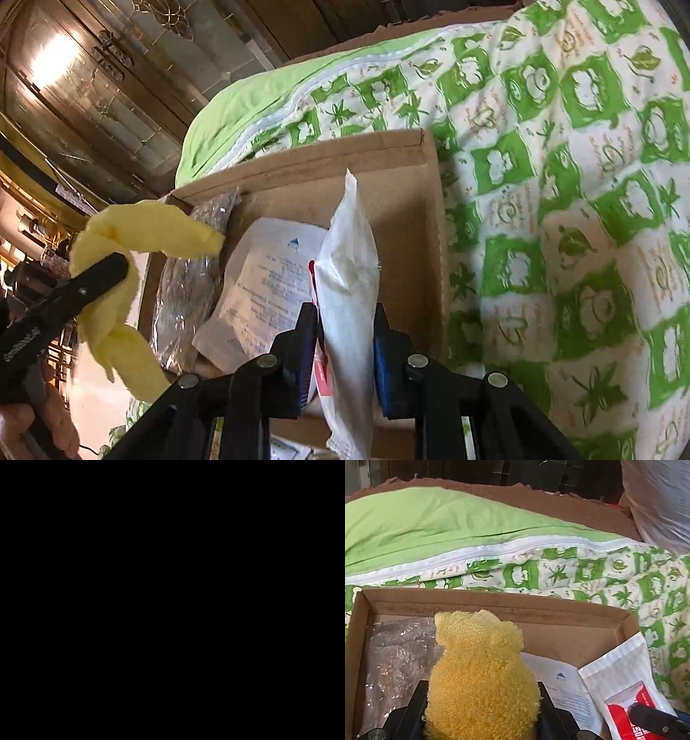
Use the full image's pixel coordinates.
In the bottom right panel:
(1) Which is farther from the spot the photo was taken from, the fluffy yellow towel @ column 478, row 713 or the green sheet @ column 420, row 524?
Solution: green sheet
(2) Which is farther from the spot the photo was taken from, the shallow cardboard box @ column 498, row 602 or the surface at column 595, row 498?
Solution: surface at column 595, row 498
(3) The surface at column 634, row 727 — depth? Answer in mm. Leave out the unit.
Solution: 184
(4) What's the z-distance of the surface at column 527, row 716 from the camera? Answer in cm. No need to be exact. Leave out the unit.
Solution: 9
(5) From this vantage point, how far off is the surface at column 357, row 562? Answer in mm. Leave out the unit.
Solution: 262
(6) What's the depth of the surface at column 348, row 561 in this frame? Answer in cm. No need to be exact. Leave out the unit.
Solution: 26
